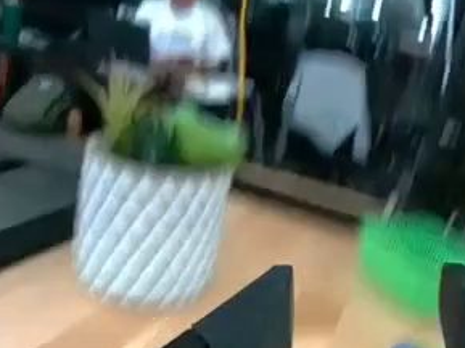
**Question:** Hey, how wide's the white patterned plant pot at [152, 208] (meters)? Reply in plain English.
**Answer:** Something like 0.126 metres.

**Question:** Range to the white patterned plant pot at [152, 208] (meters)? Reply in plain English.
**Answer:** Around 0.427 metres.

